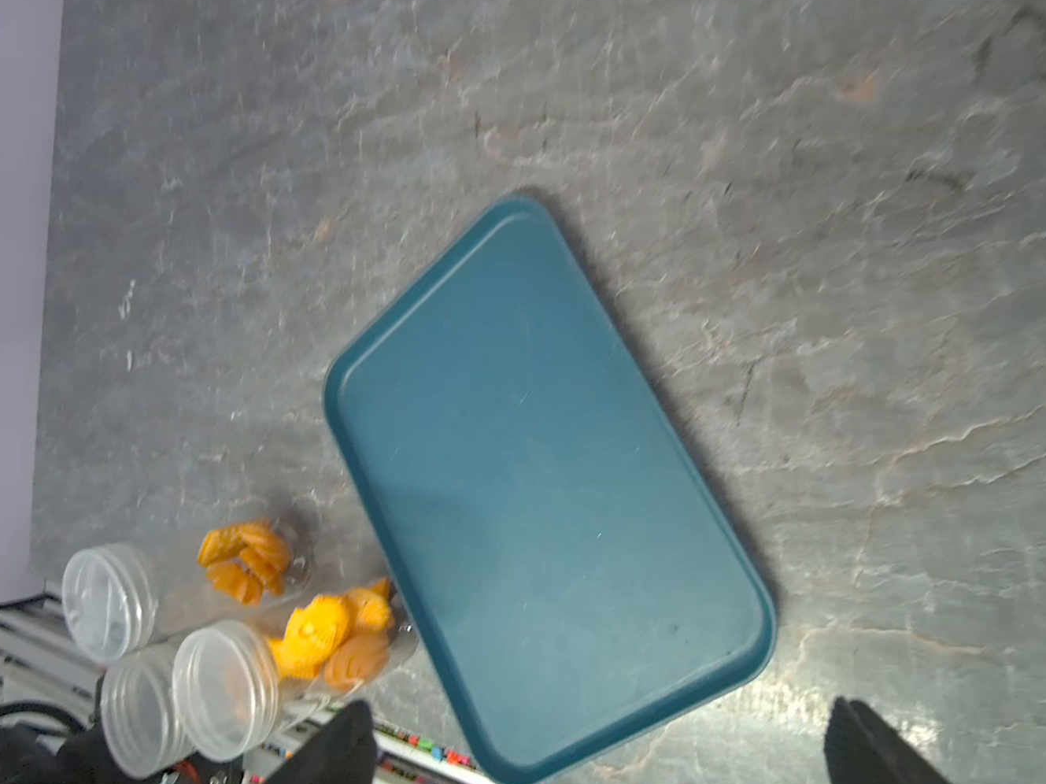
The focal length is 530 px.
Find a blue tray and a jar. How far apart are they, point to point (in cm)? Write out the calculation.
Blue tray: at (572, 571), depth ≈ 33.2 cm
Jar: at (136, 590), depth ≈ 31.4 cm
Gap in the image plane ≈ 25.9 cm
Depth gap = 33.2 - 31.4 = 1.8 cm
Distance = sqrt(gap in the image plane^2 + depth gap^2) = sqrt(25.9^2 + 1.8^2) = 26.0 cm
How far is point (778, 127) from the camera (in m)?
0.291
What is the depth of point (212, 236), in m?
0.468
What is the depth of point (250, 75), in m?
0.451
